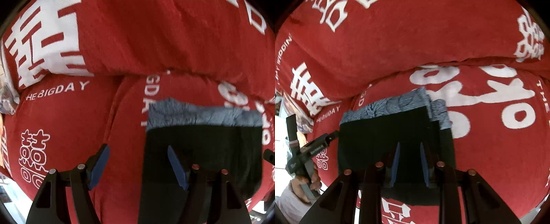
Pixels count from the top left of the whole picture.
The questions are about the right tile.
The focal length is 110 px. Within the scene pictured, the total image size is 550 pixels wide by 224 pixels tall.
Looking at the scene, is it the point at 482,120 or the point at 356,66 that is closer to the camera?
the point at 482,120

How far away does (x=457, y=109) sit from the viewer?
0.676 ft

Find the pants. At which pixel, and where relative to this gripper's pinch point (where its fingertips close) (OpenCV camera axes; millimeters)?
[385,134], offset (-47, -5, 61)

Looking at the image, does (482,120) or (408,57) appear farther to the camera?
(408,57)

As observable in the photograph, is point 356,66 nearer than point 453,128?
No

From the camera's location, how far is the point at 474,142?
174 mm

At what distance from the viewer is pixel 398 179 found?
0.493ft

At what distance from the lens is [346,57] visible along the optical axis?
8.16 inches

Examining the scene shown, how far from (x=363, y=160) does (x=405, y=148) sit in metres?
0.100

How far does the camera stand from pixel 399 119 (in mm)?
181

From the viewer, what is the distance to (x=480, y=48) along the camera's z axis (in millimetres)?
152

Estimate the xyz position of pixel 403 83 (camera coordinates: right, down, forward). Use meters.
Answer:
(-0.017, -0.095, 0.288)

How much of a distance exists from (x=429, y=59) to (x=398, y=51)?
2.97 inches

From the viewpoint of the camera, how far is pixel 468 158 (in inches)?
6.70

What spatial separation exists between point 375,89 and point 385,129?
0.635 ft

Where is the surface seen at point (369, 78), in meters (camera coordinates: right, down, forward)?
(-0.126, -0.124, 0.299)

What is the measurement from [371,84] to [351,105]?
0.131 meters

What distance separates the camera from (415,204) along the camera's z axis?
129 millimetres
